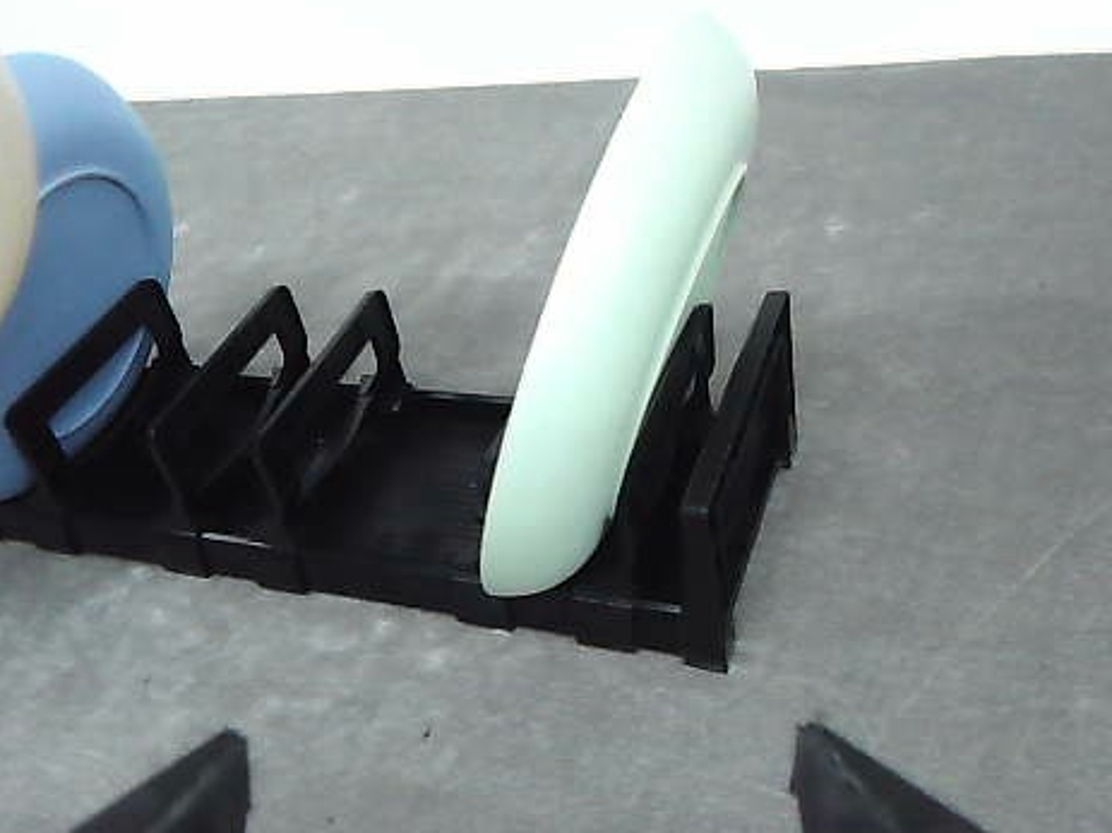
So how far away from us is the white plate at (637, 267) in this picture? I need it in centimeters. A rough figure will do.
Around 28 centimeters.

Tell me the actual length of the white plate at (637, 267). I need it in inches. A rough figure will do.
Somewhere around 7 inches.

